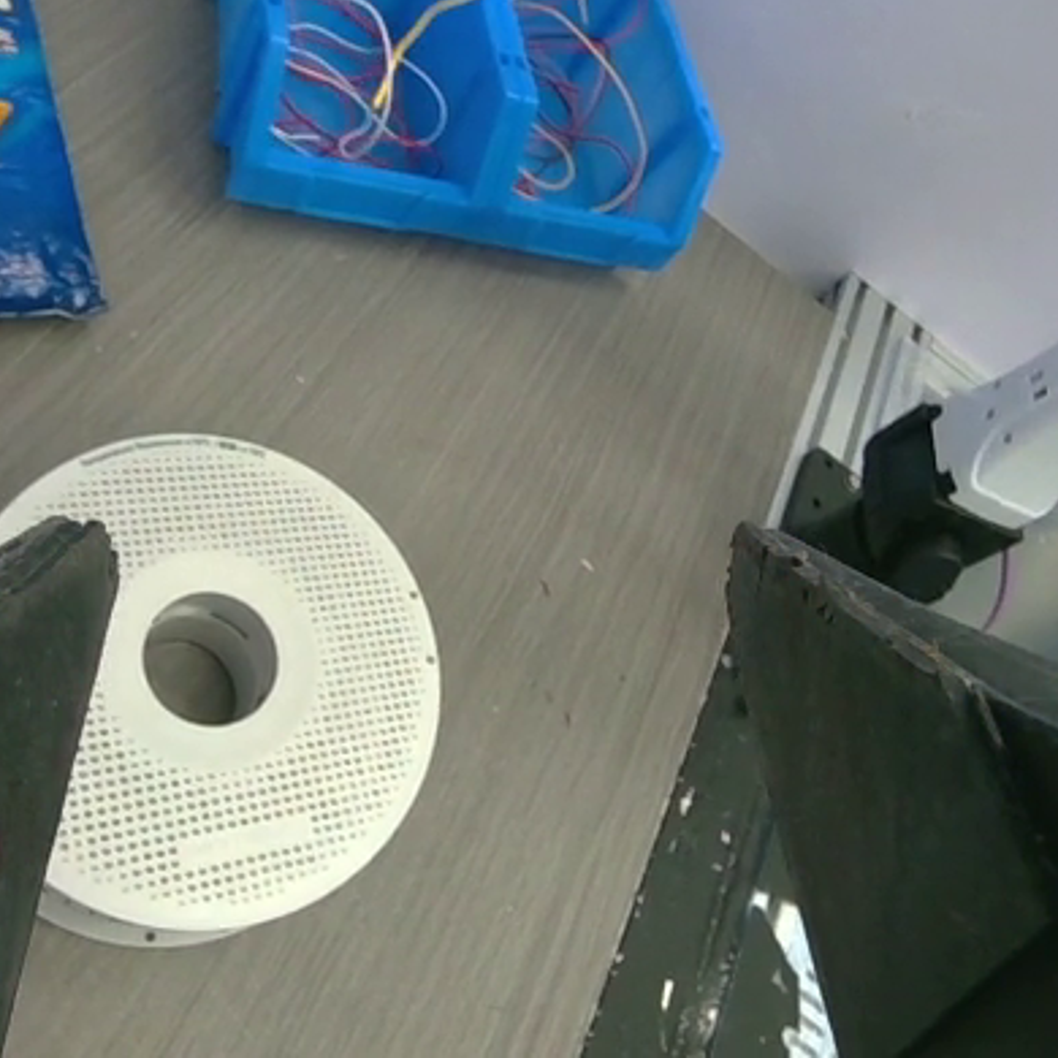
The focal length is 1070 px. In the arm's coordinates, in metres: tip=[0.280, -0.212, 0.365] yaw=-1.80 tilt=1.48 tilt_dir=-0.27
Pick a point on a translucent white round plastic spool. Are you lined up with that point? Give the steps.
Translucent white round plastic spool: at (204, 834)
Going straight down, the gripper lands at: (95, 887)
Gap right in the image ~ 0.036 m
Gap up in the image ~ 0.021 m
Image right, in the arm's axes = (cos(yaw), sin(yaw)) = (cos(-1.80), sin(-1.80)) = (-0.227, -0.974)
Image up, in the arm's axes = (-sin(yaw), cos(yaw)) = (0.974, -0.227)
Move = gap right * image right + gap up * image up = 0.036 * (-0.227, -0.974) + 0.021 * (0.974, -0.227) = (0.012, -0.040) m
New position = tip + move = (0.280, -0.212) + (0.012, -0.040) = (0.292, -0.252) m
Length of the move = sqrt(0.012**2 + (-0.040)**2) = 0.042 m
Lined up (within 0.02 m)? 0.042 >= 0.02, so no
